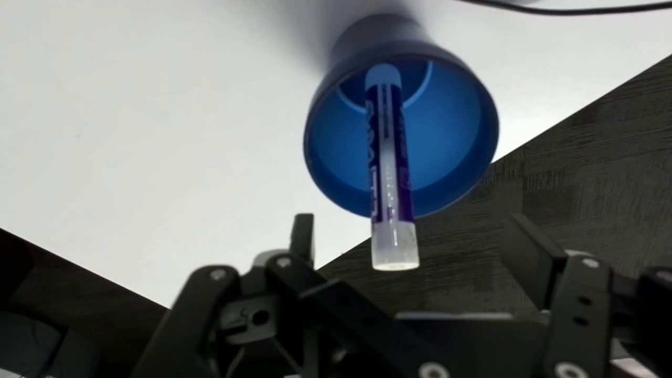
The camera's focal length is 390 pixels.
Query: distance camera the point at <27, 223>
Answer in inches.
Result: roughly 11.5 in
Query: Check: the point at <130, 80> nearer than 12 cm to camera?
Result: no
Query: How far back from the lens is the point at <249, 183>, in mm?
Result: roughly 273 mm
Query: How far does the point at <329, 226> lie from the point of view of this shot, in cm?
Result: roughly 30.0 cm
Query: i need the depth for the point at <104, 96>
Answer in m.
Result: roughly 0.229 m
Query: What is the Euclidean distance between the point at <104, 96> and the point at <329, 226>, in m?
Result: roughly 0.172 m
